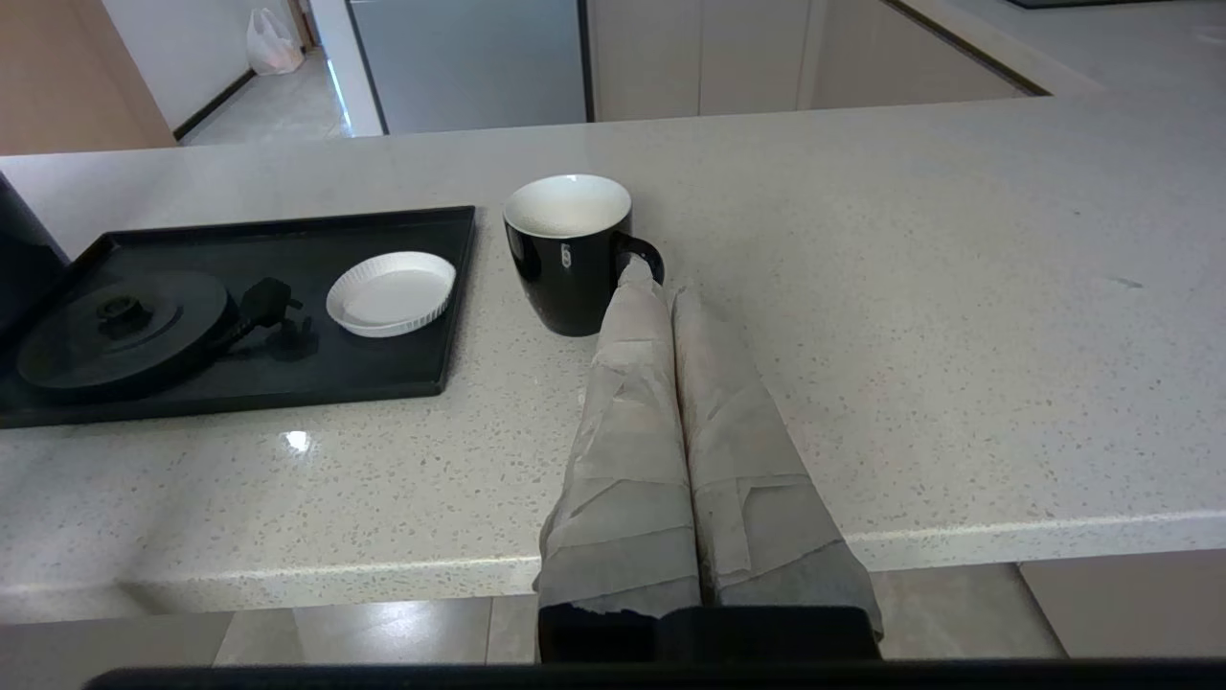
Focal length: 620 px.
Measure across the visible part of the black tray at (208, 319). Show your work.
Actual size ≈ 29.9 cm
Endpoints: (27, 333), (461, 301)
Size in the image = √((461 − 27)² + (333 − 301)²) = 435 px
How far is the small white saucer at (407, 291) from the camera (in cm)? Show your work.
Actual size ≈ 9.5 cm
Endpoints: (326, 306), (454, 283)
Size in the image = √((454 − 326)² + (306 − 283)²) = 130 px
Distance from the camera = focal length × actual size ÷ size in the image = 620 × 9.5 ÷ 130 = 45.3 cm
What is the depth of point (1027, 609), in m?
1.162
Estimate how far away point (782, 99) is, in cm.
182.9
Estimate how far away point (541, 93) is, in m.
1.633
